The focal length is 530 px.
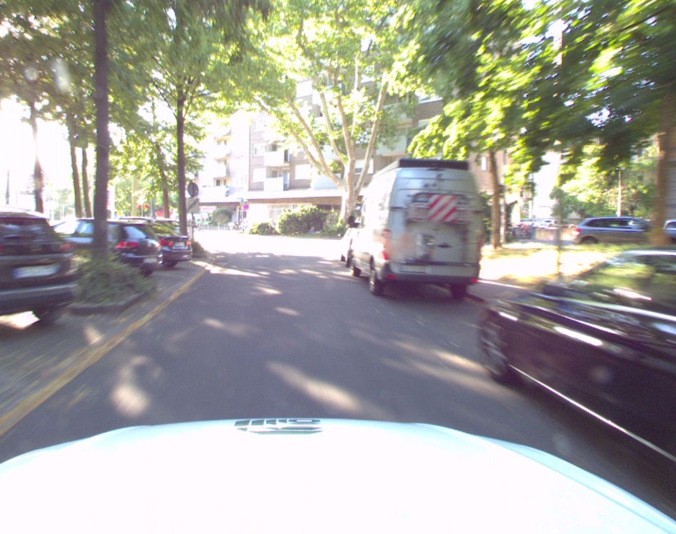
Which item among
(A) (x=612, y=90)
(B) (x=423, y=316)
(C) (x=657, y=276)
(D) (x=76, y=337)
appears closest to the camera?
(C) (x=657, y=276)

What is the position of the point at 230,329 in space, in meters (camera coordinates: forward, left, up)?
(7.45, 1.55, -0.86)

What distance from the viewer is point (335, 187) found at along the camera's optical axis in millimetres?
49365

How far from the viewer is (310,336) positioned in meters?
7.08

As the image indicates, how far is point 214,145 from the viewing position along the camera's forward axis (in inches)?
2819

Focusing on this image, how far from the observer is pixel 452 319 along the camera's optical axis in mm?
9062

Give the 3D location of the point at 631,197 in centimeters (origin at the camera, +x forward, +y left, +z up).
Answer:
(8457, -4275, 1053)

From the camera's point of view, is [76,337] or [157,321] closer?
[76,337]

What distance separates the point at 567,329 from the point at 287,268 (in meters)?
12.7

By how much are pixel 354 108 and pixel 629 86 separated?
104 feet

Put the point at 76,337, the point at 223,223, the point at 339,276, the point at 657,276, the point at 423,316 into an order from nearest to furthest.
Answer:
the point at 657,276 < the point at 76,337 < the point at 423,316 < the point at 339,276 < the point at 223,223

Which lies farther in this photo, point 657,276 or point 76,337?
point 76,337

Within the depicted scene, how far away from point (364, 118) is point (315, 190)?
10846mm

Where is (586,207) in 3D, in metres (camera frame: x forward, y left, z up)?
(80.10, -34.46, 8.74)

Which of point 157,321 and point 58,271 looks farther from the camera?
point 157,321

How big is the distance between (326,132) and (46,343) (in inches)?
1500

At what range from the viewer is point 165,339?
22.1 ft

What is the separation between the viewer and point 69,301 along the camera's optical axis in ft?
22.2

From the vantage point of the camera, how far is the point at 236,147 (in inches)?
2692

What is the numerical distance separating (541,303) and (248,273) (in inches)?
445

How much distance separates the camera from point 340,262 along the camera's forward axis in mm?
19672

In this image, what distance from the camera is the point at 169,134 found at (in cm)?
3004

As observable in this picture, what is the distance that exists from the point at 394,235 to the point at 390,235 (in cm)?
7
